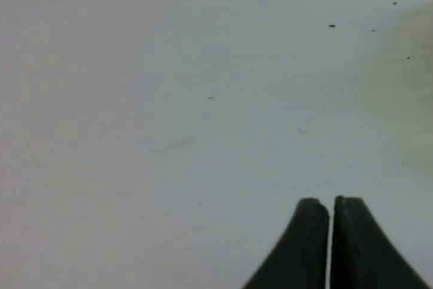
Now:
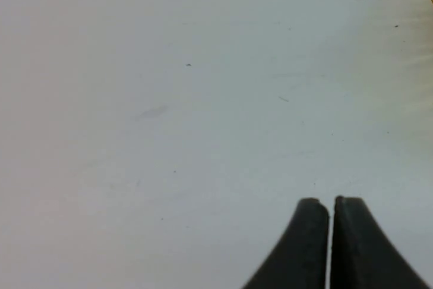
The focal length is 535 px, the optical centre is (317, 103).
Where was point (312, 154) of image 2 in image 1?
[331, 187]
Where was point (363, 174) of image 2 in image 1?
[380, 206]
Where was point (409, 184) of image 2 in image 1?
[425, 216]
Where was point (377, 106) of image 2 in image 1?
[392, 138]
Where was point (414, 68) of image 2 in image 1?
[427, 100]
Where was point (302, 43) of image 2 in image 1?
[318, 76]
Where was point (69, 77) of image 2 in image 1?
[95, 112]
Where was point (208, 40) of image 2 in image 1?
[227, 74]
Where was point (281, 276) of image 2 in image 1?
on the gripper
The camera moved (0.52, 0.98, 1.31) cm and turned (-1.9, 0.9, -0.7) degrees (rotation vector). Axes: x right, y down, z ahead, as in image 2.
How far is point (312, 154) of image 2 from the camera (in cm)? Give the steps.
In image 1: (331, 187)
Lens distortion: small
Without the rotation = (331, 187) rotated by (1.9, -0.9, 0.7) degrees = (322, 169)
Disparity in y = 169 − 154 = 15 px
Pixels from centre = 169 − 103 = 66 px
Depth = (focal length × move down − pixels from centre × move ahead) / disparity = (535 × 0.98 − 66 × 1.31) / 15 = (524.3 − 86.46) / 15 = 437.84 / 15 = 29.2 cm
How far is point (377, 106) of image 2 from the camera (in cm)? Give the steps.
In image 1: (392, 138)
Lens distortion: small
Without the rotation = (392, 138) rotated by (1.9, -0.9, 0.7) degrees = (383, 121)
Disparity in y = 121 − 106 = 15 px
Pixels from centre = 121 − 103 = 18 px
Depth = (focal length × move down − pixels from centre × move ahead) / disparity = (535 × 0.98 − 18 × 1.31) / 15 = (524.3 − 23.58) / 15 = 500.72 / 15 = 33.4 cm
